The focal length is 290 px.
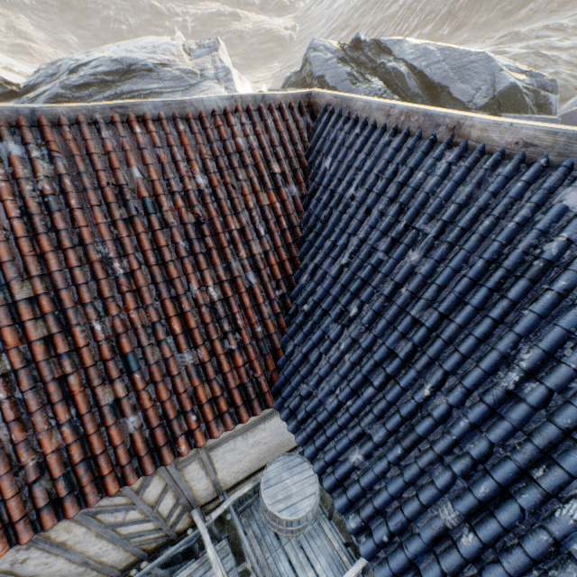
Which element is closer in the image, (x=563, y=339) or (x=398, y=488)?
(x=563, y=339)

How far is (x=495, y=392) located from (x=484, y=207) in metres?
1.67

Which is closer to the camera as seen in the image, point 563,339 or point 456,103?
point 563,339

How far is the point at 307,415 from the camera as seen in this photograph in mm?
3416

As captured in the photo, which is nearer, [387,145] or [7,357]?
[7,357]

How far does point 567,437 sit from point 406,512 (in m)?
1.39

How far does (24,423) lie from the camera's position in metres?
2.87

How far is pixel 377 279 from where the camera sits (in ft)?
10.7

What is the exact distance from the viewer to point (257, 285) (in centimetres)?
398

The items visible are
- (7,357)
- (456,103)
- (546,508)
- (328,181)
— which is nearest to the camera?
(546,508)

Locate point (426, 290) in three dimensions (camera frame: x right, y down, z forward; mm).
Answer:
(1388, 23, 2893)

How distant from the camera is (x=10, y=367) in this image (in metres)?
2.90

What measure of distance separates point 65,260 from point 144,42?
22.0m

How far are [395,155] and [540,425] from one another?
3068 millimetres

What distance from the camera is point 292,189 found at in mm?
4414

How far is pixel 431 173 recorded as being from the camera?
320 cm

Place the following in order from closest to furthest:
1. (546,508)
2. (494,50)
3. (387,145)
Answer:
(546,508) < (387,145) < (494,50)

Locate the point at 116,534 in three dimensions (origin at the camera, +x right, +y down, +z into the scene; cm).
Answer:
(-230, 328, 386)

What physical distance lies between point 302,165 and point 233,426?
3.91 m

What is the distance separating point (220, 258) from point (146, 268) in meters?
0.91

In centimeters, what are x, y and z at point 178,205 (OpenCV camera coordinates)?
(-142, -108, 375)

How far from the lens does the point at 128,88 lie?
51.0 feet

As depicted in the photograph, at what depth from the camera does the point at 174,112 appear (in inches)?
156
